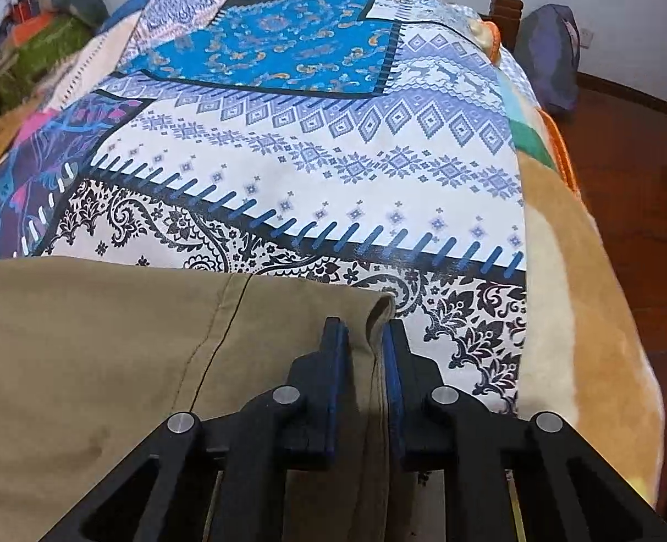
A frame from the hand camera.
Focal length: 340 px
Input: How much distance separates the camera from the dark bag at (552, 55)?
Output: Approximately 81.8 centimetres
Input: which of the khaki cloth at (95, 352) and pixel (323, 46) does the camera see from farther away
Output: Pixel (323, 46)
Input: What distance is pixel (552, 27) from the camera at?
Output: Approximately 78.1 centimetres
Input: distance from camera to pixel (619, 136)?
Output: Approximately 93.5 centimetres
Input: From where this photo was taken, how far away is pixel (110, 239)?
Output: Approximately 13.6 centimetres
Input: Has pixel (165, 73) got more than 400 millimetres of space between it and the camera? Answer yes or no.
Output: No
